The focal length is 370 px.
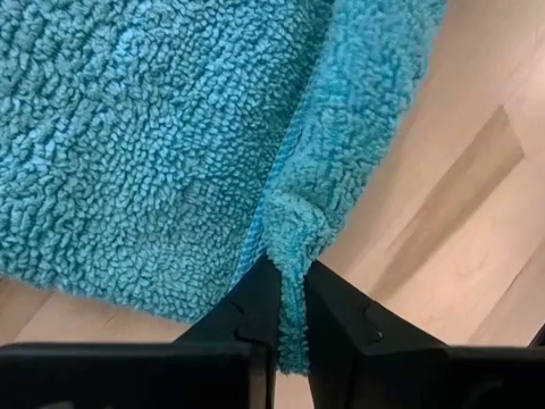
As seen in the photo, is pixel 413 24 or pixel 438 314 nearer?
pixel 413 24

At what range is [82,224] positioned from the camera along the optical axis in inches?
3.49

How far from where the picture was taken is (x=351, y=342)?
6.1 cm

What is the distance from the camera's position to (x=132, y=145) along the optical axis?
9.1 cm

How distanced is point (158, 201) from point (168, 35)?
41 mm

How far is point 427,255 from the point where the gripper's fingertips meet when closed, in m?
0.070

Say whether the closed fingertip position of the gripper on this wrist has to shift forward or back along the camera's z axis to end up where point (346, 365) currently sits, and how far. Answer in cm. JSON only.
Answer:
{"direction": "back", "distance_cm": 4.7}

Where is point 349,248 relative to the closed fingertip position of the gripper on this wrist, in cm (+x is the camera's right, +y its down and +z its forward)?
(2.0, -0.5, 2.0)

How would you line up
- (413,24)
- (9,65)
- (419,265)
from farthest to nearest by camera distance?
(419,265) → (413,24) → (9,65)

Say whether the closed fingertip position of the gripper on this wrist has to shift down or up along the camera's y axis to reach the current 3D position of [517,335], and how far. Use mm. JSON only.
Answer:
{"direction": "down", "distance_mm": 51}

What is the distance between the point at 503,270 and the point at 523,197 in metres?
0.037

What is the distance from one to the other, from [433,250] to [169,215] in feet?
0.357

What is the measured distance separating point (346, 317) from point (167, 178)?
0.057 meters

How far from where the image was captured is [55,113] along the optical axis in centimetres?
8.2

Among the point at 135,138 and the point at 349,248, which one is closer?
the point at 135,138

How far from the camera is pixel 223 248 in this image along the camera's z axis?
0.107 meters

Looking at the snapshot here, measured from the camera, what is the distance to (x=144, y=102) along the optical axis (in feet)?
0.295

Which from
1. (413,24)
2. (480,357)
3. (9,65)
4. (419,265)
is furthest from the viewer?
(419,265)

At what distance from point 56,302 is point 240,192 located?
57 millimetres

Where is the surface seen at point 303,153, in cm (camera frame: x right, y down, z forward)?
(0.8, -1.4, 10.0)

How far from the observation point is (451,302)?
16.7cm

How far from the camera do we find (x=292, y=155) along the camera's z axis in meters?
0.103

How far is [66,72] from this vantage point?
82 millimetres

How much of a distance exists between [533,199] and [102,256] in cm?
18.8

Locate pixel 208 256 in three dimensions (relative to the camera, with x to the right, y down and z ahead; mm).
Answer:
(-19, 15, 105)

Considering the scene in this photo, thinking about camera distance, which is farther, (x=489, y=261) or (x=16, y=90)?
(x=489, y=261)

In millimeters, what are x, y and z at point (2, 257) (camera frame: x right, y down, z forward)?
(-62, 12, 81)
